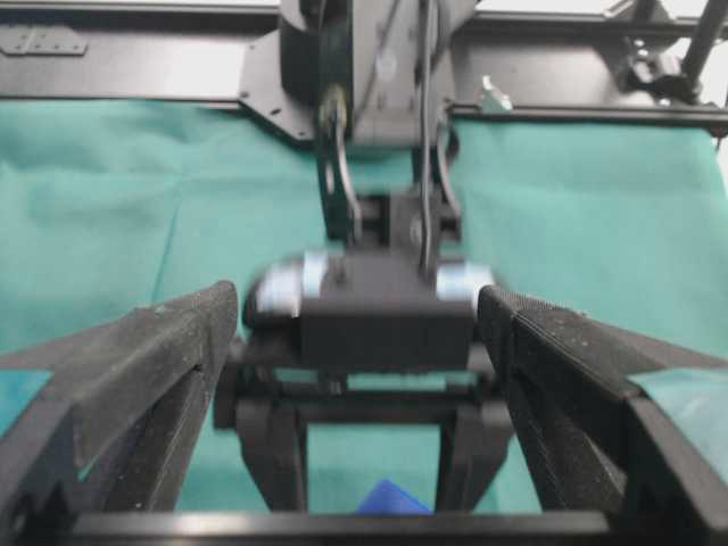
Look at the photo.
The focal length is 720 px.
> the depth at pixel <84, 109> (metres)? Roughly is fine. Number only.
0.67
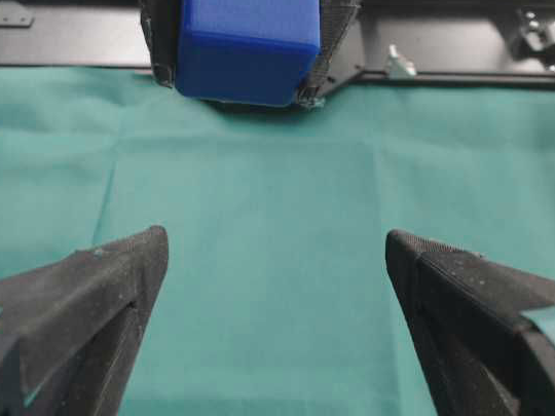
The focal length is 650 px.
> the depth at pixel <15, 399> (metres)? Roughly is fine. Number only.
0.09
